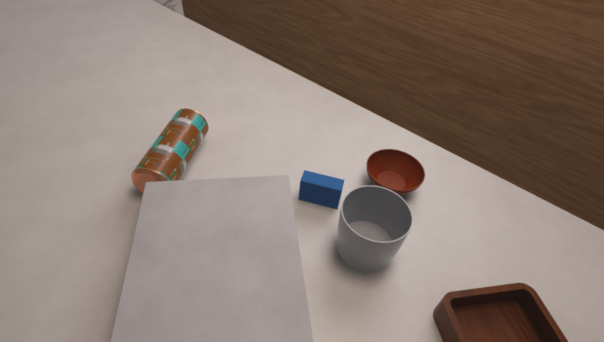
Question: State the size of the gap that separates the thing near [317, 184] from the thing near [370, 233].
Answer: 24 mm

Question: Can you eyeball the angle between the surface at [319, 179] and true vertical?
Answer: 90°

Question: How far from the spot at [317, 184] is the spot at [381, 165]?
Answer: 124 mm

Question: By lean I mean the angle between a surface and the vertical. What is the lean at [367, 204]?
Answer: 4°

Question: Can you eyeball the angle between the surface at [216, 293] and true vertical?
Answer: 90°

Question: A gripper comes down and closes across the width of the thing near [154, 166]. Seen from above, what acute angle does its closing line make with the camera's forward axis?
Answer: 79°

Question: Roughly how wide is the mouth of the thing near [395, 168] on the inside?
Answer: 78 mm

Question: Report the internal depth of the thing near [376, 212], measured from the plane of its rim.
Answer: 62 mm

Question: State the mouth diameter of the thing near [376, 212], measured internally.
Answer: 76 mm

